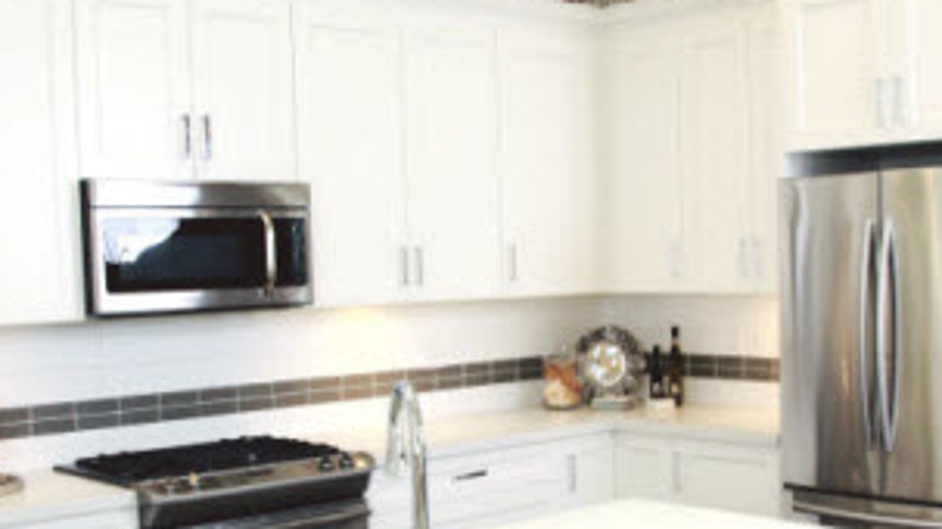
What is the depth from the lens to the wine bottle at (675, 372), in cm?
532.0
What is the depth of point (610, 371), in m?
5.320
